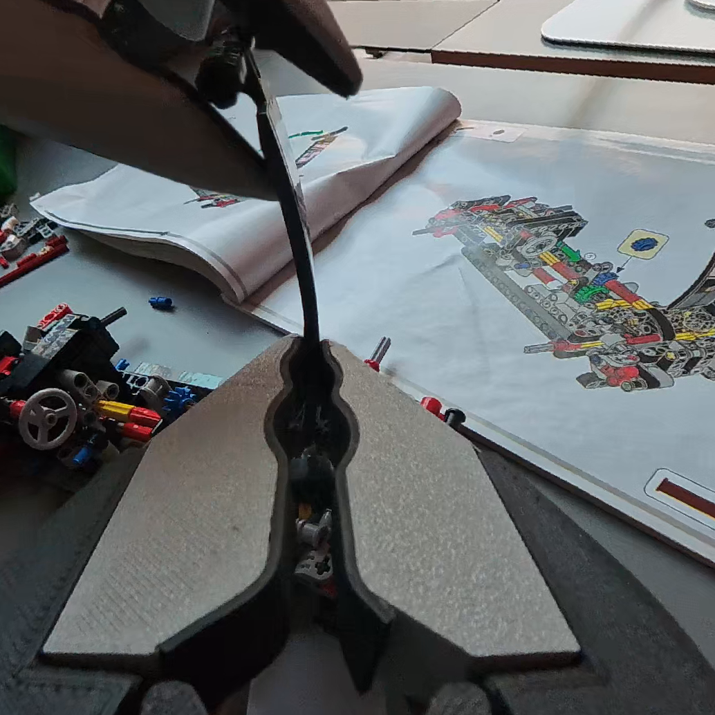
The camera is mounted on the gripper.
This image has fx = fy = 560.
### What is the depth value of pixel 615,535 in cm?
17.0 cm

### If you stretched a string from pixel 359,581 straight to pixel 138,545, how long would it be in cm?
3.1 cm

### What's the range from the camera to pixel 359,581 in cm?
7.1 cm

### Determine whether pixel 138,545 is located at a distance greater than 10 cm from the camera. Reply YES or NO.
NO

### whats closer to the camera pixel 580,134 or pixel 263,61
Pixel 580,134

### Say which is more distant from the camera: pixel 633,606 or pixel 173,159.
Pixel 173,159

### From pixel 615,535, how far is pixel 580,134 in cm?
23.1 cm

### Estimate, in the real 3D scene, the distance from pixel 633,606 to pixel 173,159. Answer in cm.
10.7 cm

